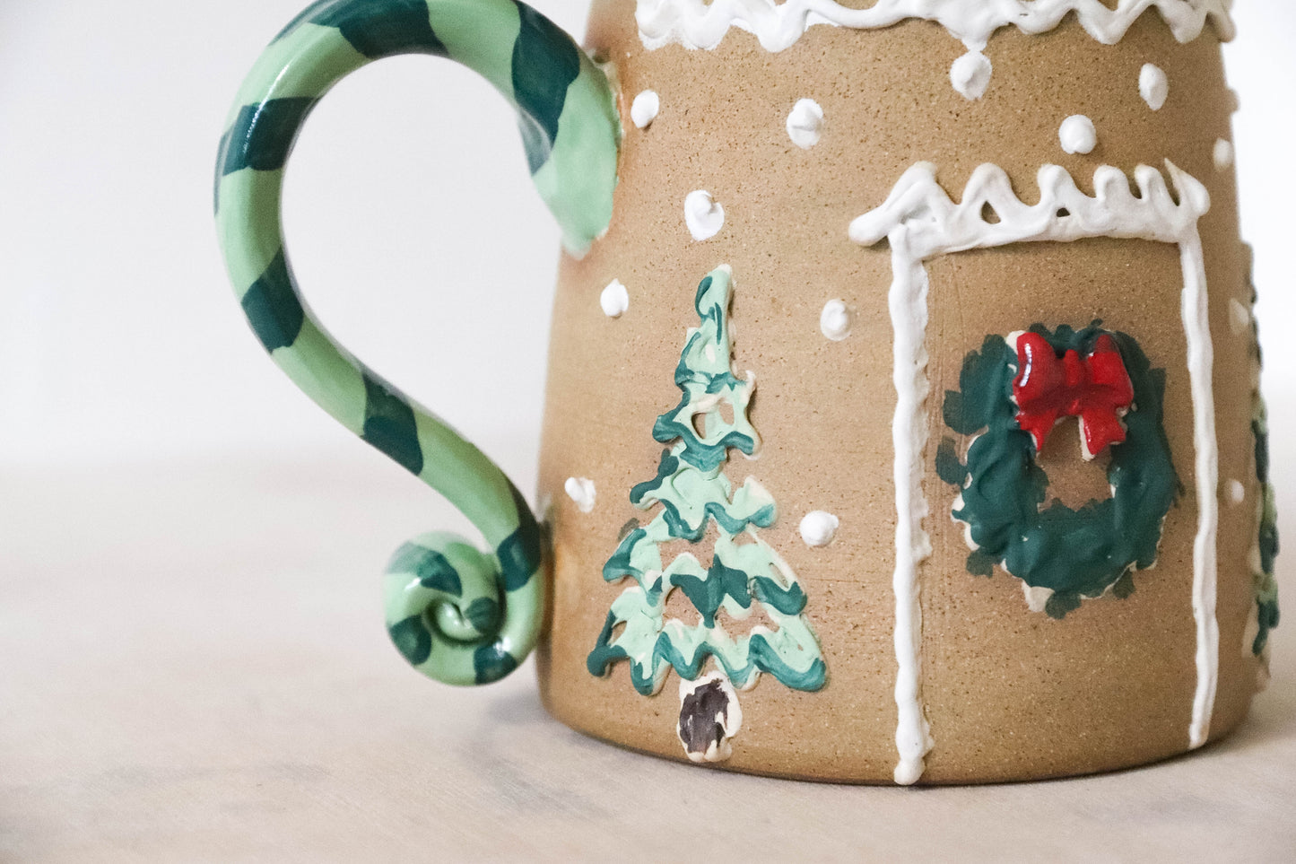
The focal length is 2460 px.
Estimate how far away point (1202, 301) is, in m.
0.304
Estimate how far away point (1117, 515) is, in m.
0.298
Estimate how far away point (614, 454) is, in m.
0.315
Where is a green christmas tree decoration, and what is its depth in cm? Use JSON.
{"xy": [689, 519], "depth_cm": 30.5}
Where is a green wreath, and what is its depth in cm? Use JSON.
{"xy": [1024, 483], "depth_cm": 29.5}
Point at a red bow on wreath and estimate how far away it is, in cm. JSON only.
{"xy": [1072, 390], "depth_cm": 29.3}
